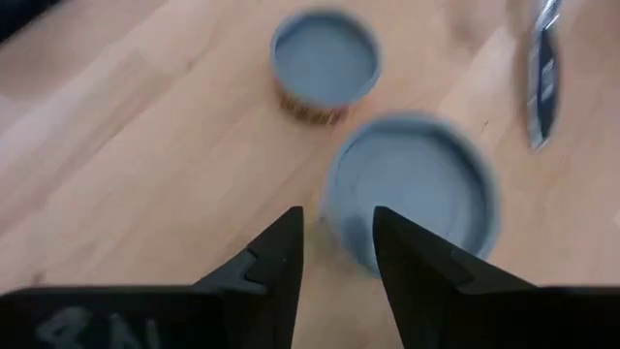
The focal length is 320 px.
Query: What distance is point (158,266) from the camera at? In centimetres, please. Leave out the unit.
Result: 17.2
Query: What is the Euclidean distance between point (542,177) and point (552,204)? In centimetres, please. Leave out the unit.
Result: 1.8
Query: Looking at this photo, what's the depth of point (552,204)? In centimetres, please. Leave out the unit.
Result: 21.1
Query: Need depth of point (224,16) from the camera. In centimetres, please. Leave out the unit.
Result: 21.5
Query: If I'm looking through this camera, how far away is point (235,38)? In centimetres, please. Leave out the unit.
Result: 21.2
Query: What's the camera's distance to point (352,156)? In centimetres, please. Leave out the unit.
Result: 11.6
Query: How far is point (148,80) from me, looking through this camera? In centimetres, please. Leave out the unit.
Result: 19.7
